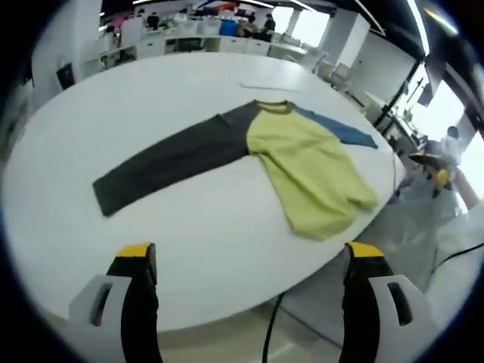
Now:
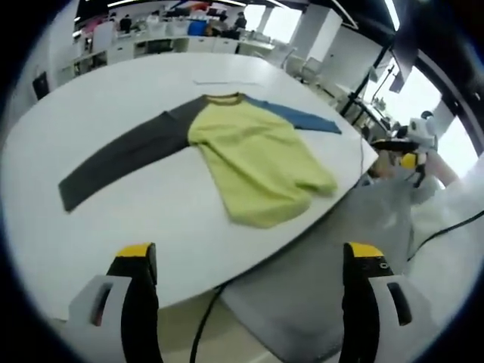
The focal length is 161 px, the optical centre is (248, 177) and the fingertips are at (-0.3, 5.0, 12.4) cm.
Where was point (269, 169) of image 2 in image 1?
[324, 184]
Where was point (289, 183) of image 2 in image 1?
[342, 199]
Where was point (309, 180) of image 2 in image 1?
[356, 196]
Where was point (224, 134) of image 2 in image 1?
[283, 146]
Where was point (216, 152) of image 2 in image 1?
[276, 163]
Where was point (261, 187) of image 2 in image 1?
[318, 201]
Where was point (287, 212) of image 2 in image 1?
[339, 226]
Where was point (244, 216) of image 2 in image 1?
[305, 230]
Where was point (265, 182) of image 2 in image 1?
[321, 197]
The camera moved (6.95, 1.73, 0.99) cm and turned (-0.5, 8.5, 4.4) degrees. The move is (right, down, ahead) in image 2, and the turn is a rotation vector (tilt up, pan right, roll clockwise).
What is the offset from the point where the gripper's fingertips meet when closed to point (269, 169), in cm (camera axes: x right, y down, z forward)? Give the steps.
Match in image 1: (324, 184)
Lens distortion: too large to triangulate
Depth by eye ≈ 32.3 cm
Right of the camera = (x − centre x) × depth / focal length = (269 − 248) × 32.3 / 161 = 4.2 cm
Down from the camera = (y − centre y) × depth / focal length = (169 − 177) × 32.3 / 161 = -1.6 cm
Offset = (right, down, depth) − fingertips = (4.2, -1.6, 32.3) − (-0.3, 5.0, 12.4) = (4.5, -6.6, 19.9) cm
Would closing now pinch that exact spot? no
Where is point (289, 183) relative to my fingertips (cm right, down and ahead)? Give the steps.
Match in image 1: (342, 199)
Lens distortion: too large to triangulate
Depth by eye ≈ 29.9 cm
Right of the camera ≈ 7.8 cm
Down from the camera ≈ 1.1 cm
Offset = (right, down, depth) − fingertips = (7.8, 1.1, 29.9) − (-0.3, 5.0, 12.4) = (8.1, -3.9, 17.5) cm
Would closing now pinch that exact spot? no
